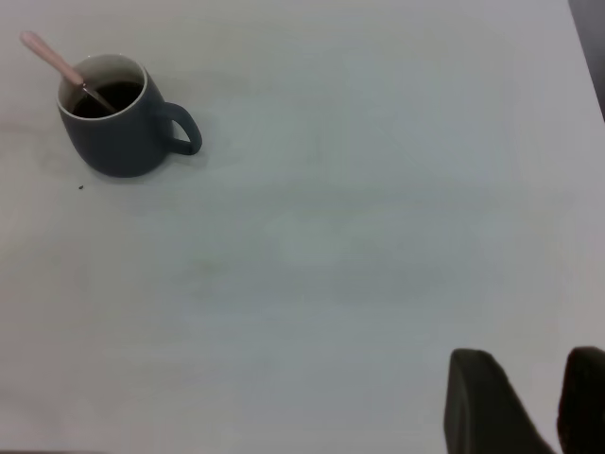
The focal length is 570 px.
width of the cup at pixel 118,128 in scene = 91mm
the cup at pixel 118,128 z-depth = 512mm
